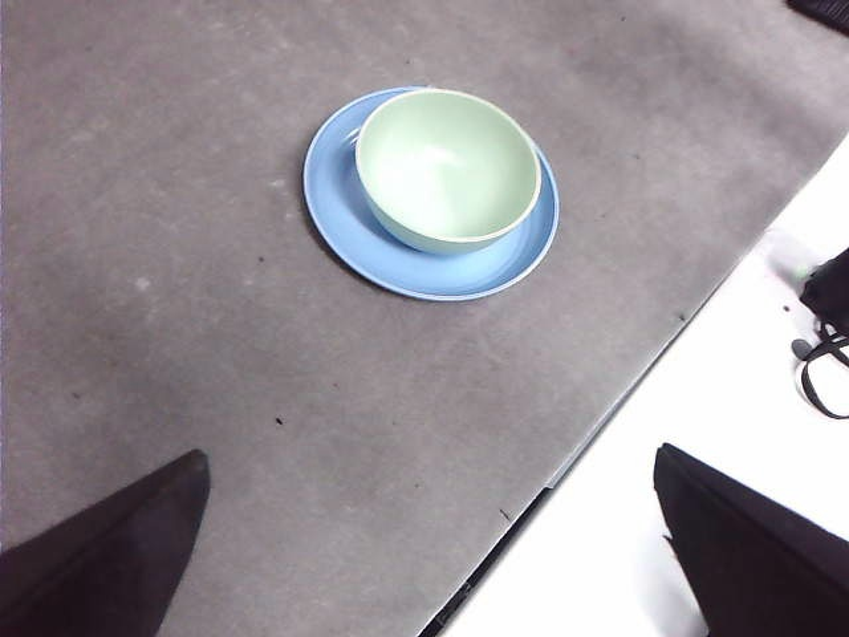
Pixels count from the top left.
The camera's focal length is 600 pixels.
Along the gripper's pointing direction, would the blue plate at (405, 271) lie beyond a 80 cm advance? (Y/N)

N

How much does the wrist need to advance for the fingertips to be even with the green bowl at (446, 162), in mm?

395 mm or so.

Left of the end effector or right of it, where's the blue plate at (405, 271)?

My answer: left.

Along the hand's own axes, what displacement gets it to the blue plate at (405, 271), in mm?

You'd move 23 mm left, 51 mm down and 323 mm forward.

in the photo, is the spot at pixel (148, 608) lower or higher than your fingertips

The spot at pixel (148, 608) is lower in the photo.

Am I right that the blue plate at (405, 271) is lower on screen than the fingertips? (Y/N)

N.

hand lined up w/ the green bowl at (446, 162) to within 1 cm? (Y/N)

N

